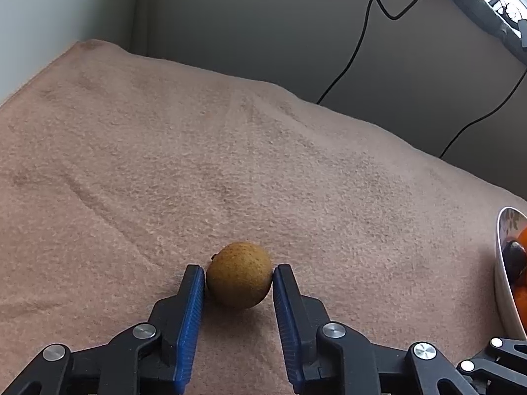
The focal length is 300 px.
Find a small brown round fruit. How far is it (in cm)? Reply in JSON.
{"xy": [240, 271], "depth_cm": 11.2}
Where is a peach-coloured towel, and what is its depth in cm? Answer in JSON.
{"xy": [120, 169], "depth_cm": 14.8}
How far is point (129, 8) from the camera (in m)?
0.297
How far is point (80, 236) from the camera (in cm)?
12.0
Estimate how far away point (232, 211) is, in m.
0.153
